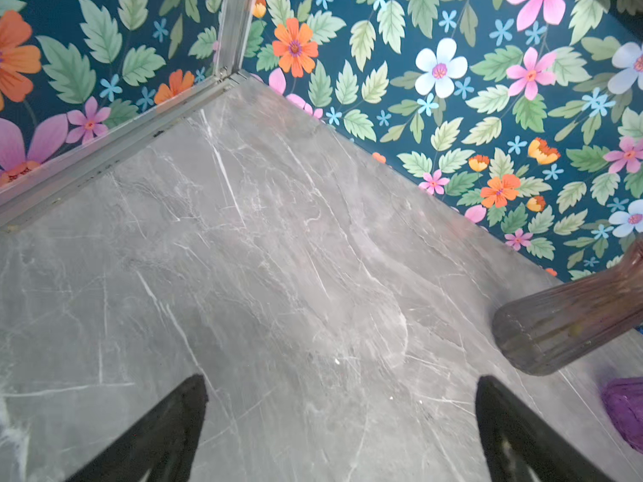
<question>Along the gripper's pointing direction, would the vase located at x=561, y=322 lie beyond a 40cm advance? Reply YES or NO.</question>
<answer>NO.</answer>
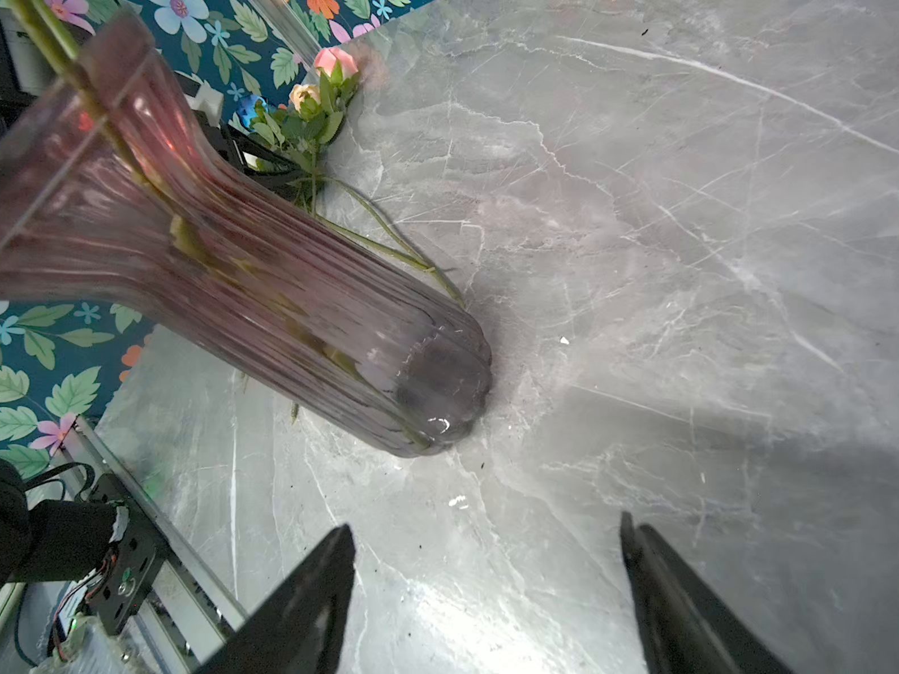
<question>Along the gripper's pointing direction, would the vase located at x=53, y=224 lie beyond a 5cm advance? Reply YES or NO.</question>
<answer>NO.</answer>
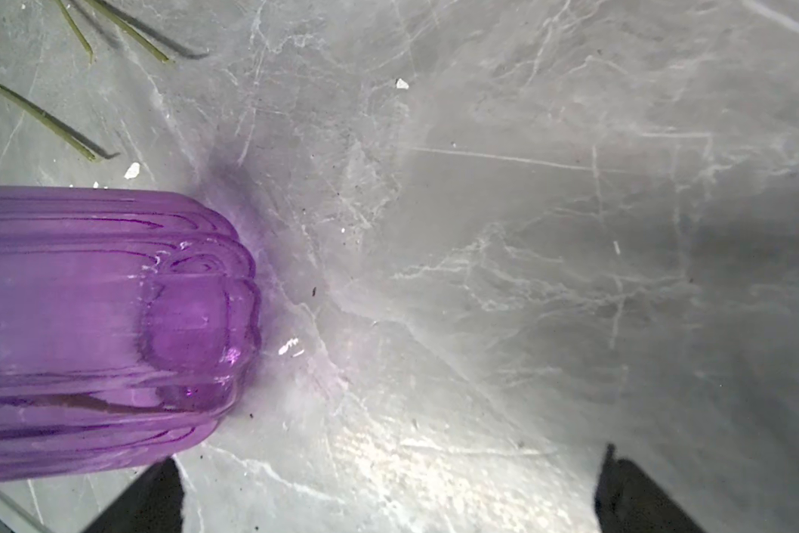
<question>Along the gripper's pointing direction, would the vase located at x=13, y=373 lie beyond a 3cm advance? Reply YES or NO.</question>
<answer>YES.</answer>
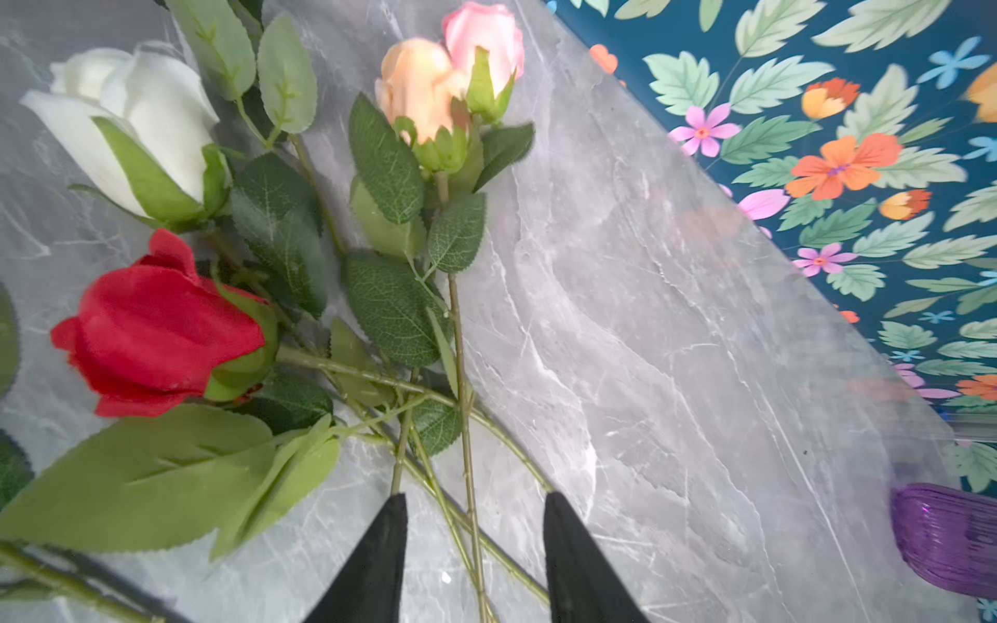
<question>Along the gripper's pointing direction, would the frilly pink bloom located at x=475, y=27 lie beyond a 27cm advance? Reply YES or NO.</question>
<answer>NO.</answer>
